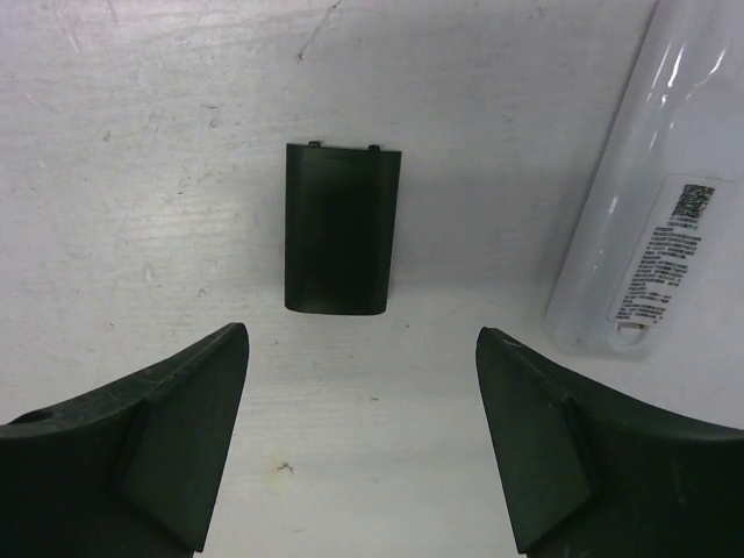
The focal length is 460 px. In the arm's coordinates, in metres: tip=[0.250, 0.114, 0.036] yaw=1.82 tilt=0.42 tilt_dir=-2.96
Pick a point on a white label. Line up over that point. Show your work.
White label: at (663, 249)
Where the gripper would land: (359, 296)
Offset right in the image ~ 0.105 m
Offset up in the image ~ 0.024 m
Image right, in the arm's axes = (cos(yaw), sin(yaw)) = (cos(1.82), sin(1.82)) = (-0.247, 0.969)
Image up, in the arm's axes = (-sin(yaw), cos(yaw)) = (-0.969, -0.247)
Move = offset right * image right + offset up * image up = 0.105 * (-0.247, 0.969) + 0.024 * (-0.969, -0.247) = (-0.049, 0.096) m
New position = tip + move = (0.250, 0.114) + (-0.049, 0.096) = (0.201, 0.210) m
Distance to move = sqrt((-0.049)**2 + 0.096**2) = 0.108 m
Lined up before moving (within 0.02 m)? 0.108 >= 0.02, so no
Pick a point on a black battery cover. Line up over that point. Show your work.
Black battery cover: at (343, 227)
Where the gripper would land: (359, 296)
Offset right in the image ~ -0.006 m
Offset up in the image ~ 0.028 m
Image right, in the arm's axes = (cos(yaw), sin(yaw)) = (cos(1.82), sin(1.82)) = (-0.247, 0.969)
Image up, in the arm's axes = (-sin(yaw), cos(yaw)) = (-0.969, -0.247)
Move = offset right * image right + offset up * image up = -0.006 * (-0.247, 0.969) + 0.028 * (-0.969, -0.247) = (-0.026, -0.013) m
New position = tip + move = (0.250, 0.114) + (-0.026, -0.013) = (0.224, 0.101) m
Distance to move = sqrt((-0.026)**2 + (-0.013)**2) = 0.029 m
Lined up before moving (within 0.02 m)? 0.029 >= 0.02, so no
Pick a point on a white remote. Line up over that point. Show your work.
White remote: at (605, 233)
Where the gripper would land: (359, 296)
Offset right in the image ~ 0.085 m
Offset up in the image ~ 0.028 m
Image right, in the arm's axes = (cos(yaw), sin(yaw)) = (cos(1.82), sin(1.82)) = (-0.247, 0.969)
Image up, in the arm's axes = (-sin(yaw), cos(yaw)) = (-0.969, -0.247)
Move = offset right * image right + offset up * image up = 0.085 * (-0.247, 0.969) + 0.028 * (-0.969, -0.247) = (-0.048, 0.075) m
New position = tip + move = (0.250, 0.114) + (-0.048, 0.075) = (0.202, 0.189) m
Distance to move = sqrt((-0.048)**2 + 0.075**2) = 0.089 m
Lined up before moving (within 0.02 m)? 0.089 >= 0.02, so no
